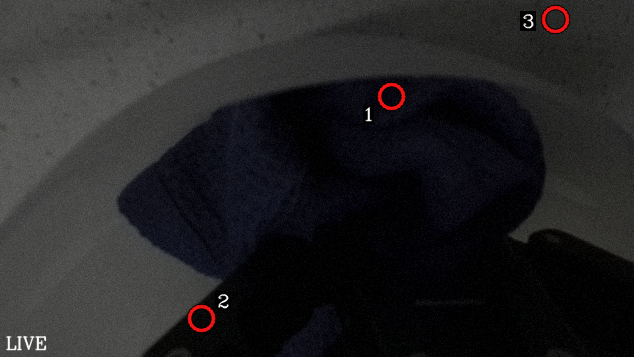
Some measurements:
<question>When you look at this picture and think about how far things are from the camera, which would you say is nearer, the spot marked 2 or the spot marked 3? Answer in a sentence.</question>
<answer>I'd say the spot marked 2.</answer>
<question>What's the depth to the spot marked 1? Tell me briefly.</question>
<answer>0.119 m or so.</answer>
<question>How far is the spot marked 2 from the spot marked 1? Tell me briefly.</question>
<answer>Straight line: 0.081 m.</answer>
